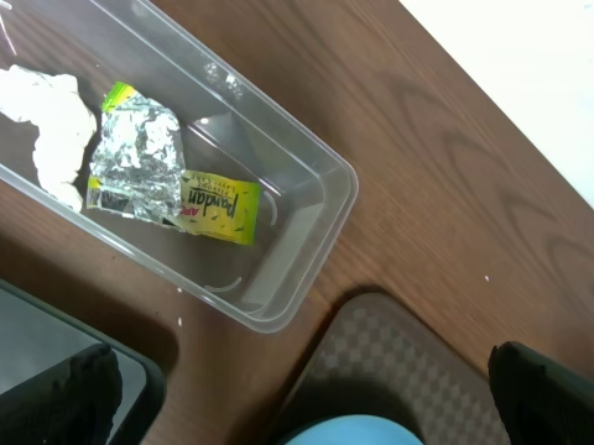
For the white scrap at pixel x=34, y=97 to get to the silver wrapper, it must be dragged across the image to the right.
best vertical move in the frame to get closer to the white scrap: up
